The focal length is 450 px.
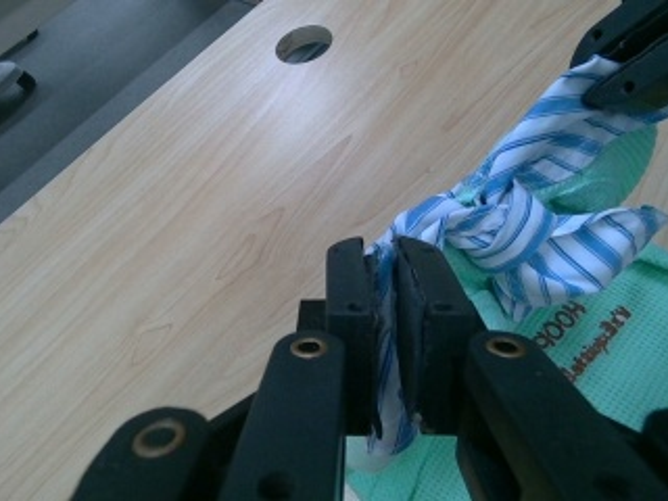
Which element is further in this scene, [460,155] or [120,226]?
[120,226]

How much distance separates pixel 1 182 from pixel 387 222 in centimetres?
138.6

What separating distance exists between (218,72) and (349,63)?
115 mm

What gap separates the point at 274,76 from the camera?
0.36 m

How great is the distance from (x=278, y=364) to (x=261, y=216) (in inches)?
9.25

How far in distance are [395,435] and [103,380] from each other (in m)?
0.23

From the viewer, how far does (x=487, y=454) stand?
0.221 ft

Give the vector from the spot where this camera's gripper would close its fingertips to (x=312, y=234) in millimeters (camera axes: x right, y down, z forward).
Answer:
(-23, -17, 166)

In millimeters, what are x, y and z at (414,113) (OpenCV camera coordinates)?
(55, -94, 312)

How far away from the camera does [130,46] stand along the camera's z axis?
4.777 ft

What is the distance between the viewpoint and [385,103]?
0.32 m

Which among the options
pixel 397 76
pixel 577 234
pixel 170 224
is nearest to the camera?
pixel 577 234

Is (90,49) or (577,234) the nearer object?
(577,234)

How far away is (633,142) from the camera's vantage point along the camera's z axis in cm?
13.0

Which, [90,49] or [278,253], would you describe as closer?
[278,253]

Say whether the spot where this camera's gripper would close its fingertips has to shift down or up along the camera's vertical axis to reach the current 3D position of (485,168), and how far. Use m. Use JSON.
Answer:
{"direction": "up", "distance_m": 0.027}

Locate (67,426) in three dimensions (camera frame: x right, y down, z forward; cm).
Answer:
(-14.8, 9.8, 25.0)

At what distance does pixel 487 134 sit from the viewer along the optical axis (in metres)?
0.29

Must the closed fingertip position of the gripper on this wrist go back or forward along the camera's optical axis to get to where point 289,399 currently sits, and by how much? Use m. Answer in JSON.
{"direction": "back", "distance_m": 0.054}

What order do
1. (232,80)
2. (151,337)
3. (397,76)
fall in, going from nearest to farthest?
(151,337) → (397,76) → (232,80)

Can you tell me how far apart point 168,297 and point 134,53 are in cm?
142.8

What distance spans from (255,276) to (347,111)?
0.457 feet

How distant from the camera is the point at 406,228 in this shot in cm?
9.8

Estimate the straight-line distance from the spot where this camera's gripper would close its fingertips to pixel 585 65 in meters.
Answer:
0.08

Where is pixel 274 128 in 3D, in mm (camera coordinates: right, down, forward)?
(-44, -90, 334)

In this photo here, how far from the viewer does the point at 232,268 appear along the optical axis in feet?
0.92

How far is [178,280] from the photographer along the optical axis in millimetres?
284
